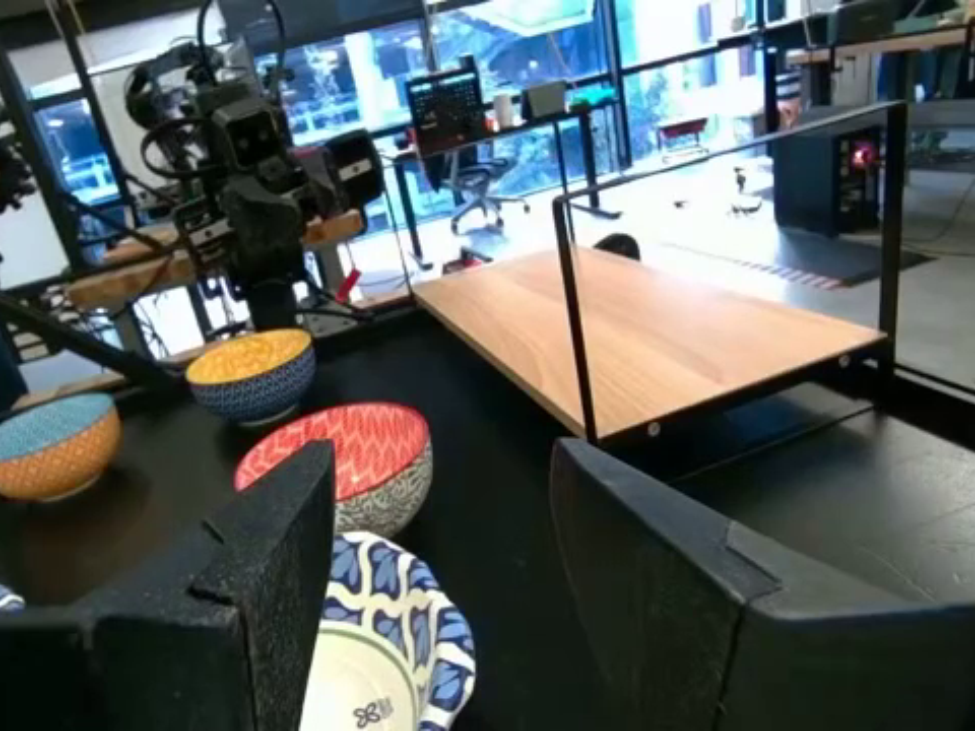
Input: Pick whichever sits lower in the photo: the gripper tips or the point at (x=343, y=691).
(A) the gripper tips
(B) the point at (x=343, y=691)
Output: B
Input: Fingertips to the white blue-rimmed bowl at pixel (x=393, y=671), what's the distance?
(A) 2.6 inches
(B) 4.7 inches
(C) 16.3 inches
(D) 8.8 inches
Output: D
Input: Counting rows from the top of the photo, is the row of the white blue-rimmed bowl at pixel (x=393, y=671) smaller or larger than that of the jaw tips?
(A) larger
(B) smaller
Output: A
